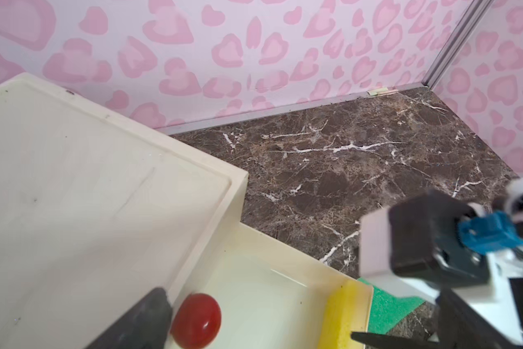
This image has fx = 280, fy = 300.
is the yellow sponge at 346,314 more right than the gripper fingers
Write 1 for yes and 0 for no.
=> 1
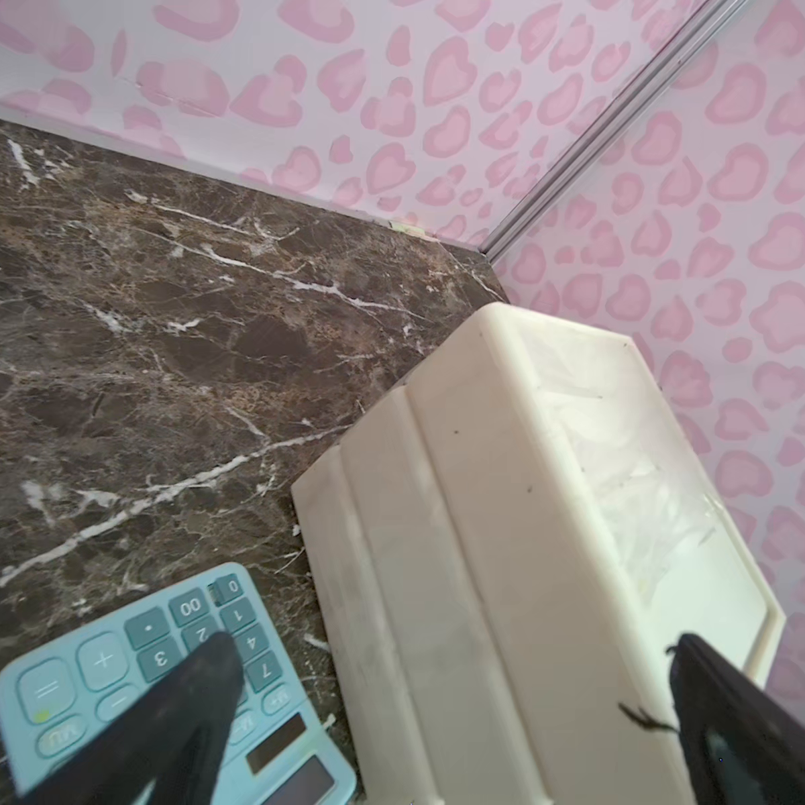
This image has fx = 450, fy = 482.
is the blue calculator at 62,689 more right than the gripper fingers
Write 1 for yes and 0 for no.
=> 0
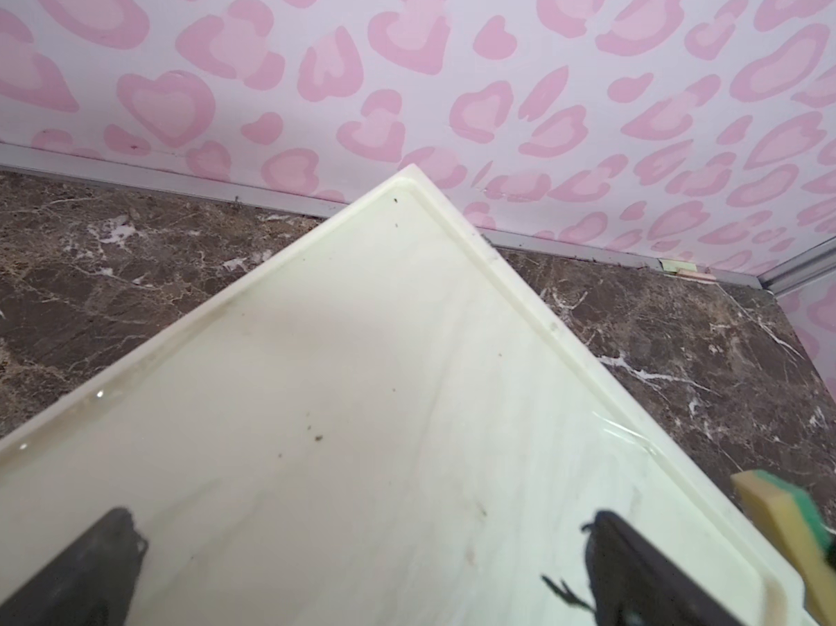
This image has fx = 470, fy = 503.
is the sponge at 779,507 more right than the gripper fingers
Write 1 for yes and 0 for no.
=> 1
